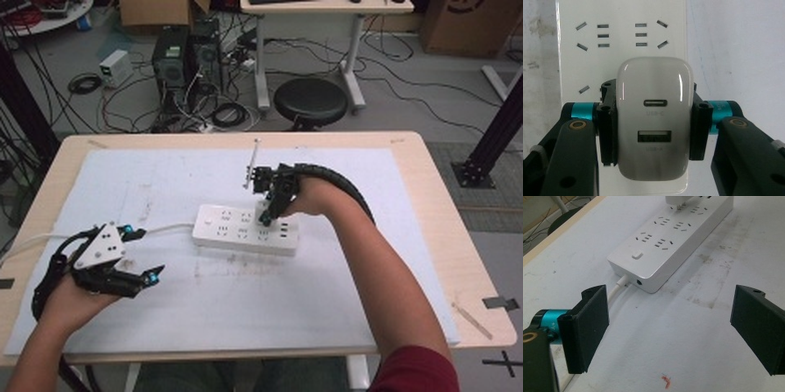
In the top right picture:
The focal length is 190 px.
- Not the length, the width: how wide is the white USB charger located at (654, 127)? Reply in plain English.
- The white USB charger located at (654, 127) is roughly 3 cm across.
- How long is it, the white USB charger located at (654, 127)? Reply in plain English.
- Physically, the white USB charger located at (654, 127) is about 6 cm in length.
